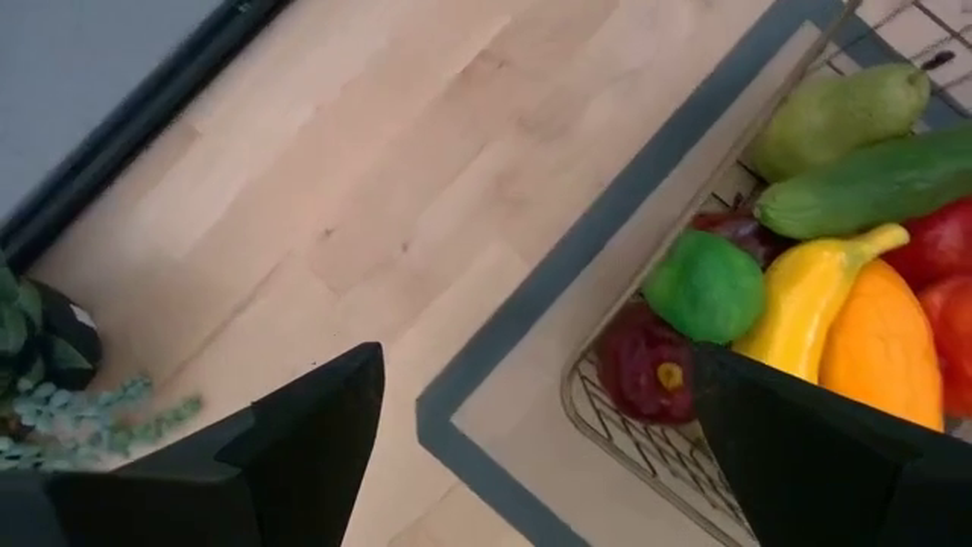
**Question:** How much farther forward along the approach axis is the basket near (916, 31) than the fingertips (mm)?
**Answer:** I'd say 286 mm.

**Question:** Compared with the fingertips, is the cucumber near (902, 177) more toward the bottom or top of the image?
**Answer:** The cucumber near (902, 177) is closer to the top edge than the fingertips.

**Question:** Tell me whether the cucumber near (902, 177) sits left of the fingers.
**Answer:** No

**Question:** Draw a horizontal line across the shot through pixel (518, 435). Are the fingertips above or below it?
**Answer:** The fingertips appear above pixel (518, 435) in the shot.

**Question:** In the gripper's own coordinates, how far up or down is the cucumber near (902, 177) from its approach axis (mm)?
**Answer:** Go 21 mm up.

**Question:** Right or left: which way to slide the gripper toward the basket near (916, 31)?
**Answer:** I'd say right.

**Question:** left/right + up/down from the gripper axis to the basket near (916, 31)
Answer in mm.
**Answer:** Move the gripper 289 mm right and 102 mm up.

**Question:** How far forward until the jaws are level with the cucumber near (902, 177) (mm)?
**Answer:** 146 mm in the pointing direction.

